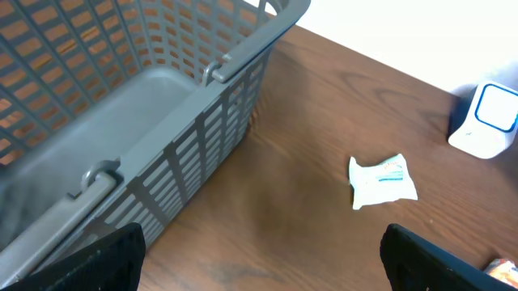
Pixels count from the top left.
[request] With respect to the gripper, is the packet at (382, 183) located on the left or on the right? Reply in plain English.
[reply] From the hand's current position, the packet at (382, 183) is to the right.
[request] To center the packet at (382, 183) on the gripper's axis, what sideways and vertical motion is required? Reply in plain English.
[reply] To center the packet at (382, 183) on the tool axis, the gripper moves 0.201 m right and 0.173 m down.
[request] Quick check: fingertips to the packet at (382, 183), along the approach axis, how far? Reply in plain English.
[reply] Projected onto the approach axis, the distance from the fingertips to the packet at (382, 183) comes to 0.292 m.
